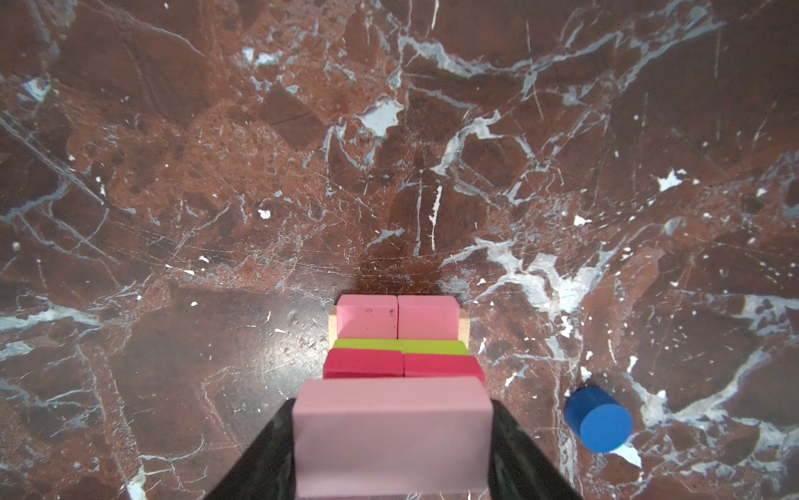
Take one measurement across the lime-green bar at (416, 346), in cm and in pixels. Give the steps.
Physical size ≈ 5.9 cm
Endpoints: (333, 345), (467, 348)
Size in pixels = √((467 − 333)² + (348 − 345)²) = 134 px
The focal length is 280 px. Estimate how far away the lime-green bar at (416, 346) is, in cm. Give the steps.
Distance from the camera = focal length × physical size / size in pixels = 280 × 5.9 / 134 = 12.3 cm
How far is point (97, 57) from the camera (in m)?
0.139
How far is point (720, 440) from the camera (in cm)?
17.9
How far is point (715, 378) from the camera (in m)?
0.172
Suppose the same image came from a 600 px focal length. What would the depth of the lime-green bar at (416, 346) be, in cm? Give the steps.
Distance from the camera = focal length × physical size / size in pixels = 600 × 5.9 / 134 = 26.4 cm
